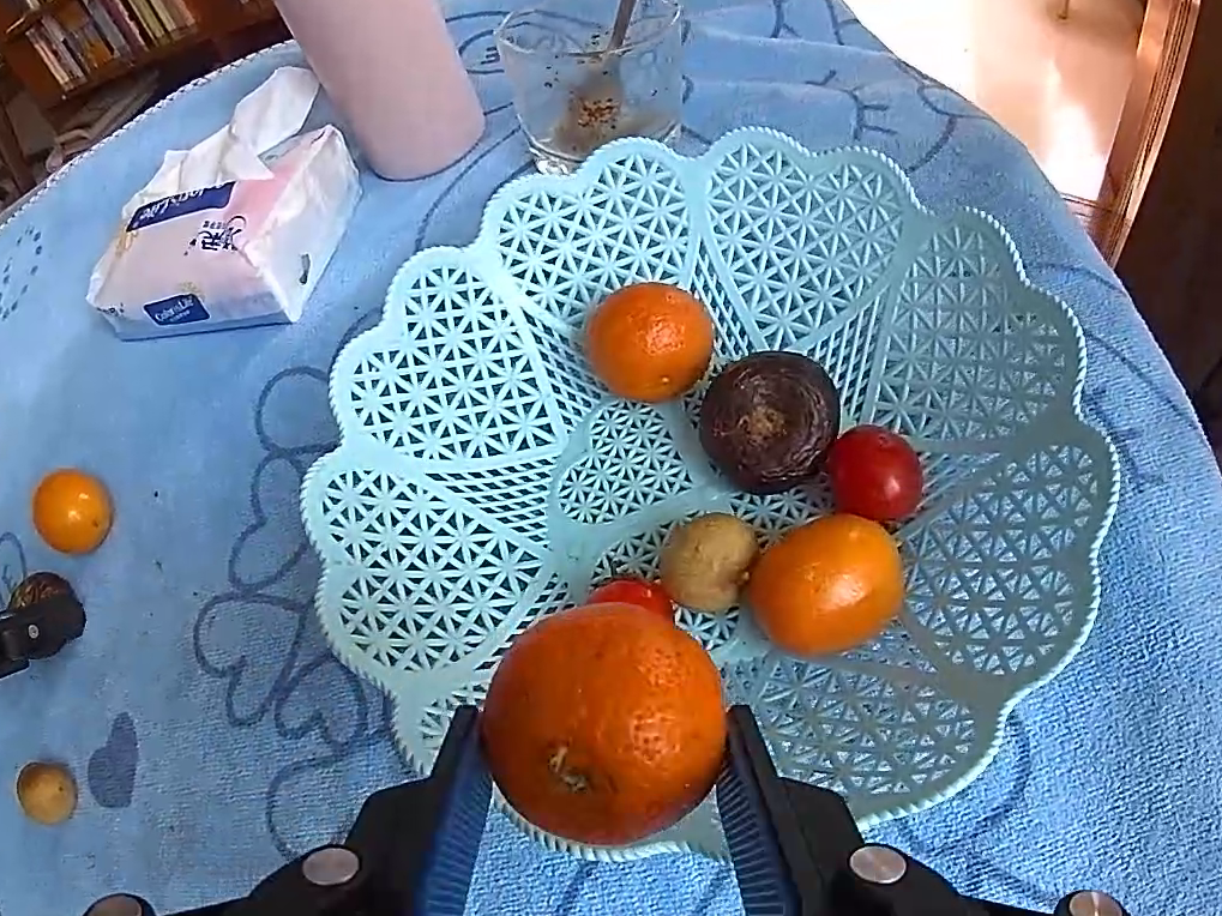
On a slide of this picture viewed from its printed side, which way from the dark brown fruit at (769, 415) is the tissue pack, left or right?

Left.

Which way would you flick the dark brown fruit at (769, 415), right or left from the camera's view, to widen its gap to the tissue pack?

Right.

